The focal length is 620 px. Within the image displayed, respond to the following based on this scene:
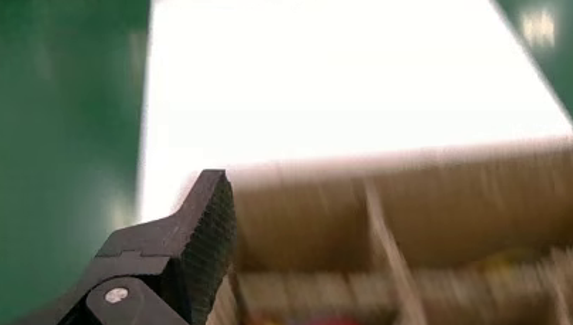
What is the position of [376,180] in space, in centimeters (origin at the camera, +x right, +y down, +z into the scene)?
(5.6, 1.1, 38.0)

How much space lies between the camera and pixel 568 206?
40.2 cm

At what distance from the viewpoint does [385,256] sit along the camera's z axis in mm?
343

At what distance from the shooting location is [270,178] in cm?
37.8

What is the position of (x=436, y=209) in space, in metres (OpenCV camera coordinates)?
(0.098, 0.031, 0.396)

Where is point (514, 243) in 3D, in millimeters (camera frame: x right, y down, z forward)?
(159, 57, 417)

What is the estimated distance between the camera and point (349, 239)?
413mm

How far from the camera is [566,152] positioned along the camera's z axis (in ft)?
1.25

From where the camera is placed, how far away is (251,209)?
0.39 meters

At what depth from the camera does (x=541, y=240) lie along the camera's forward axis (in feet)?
1.37

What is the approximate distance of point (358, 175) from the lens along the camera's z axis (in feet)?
1.24

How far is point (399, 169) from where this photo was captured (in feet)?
1.24
